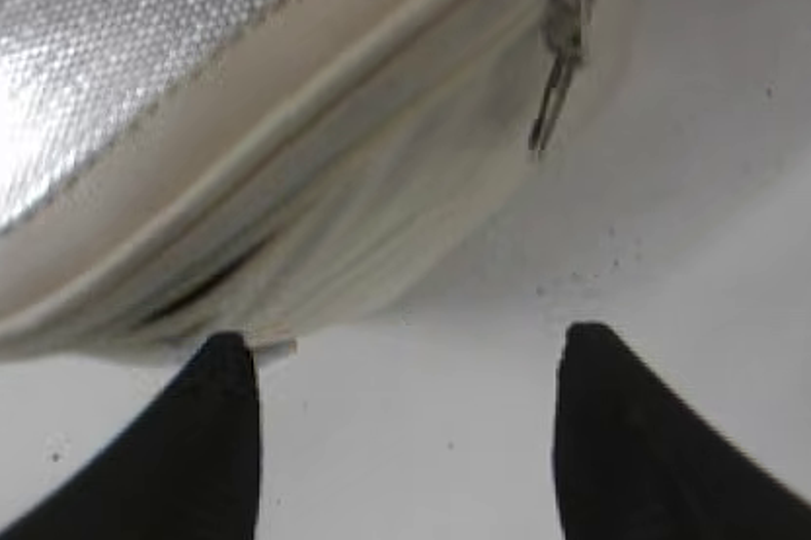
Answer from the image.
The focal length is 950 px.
the bag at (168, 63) offset from gripper (L/R) (mm):
27 to the left
Fingers up or down in cam image for the bag:
up
the bag forward offset from fingertips along the gripper's axis (mm):
7
